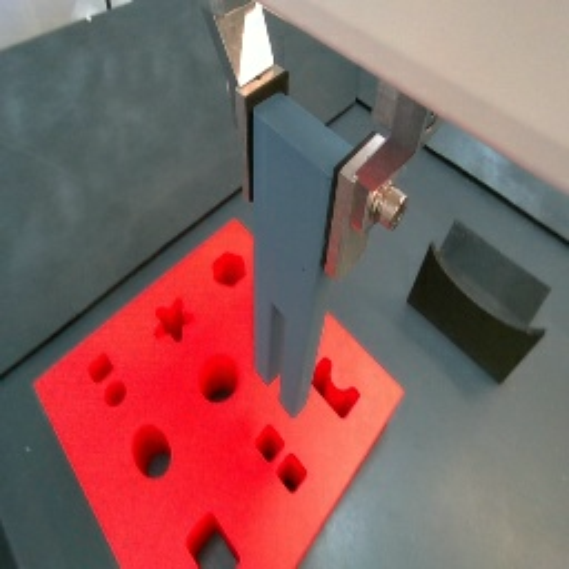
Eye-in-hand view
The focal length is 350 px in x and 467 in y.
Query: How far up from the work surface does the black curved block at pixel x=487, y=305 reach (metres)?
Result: 0.063 m
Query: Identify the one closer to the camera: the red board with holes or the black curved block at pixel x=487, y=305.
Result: The red board with holes
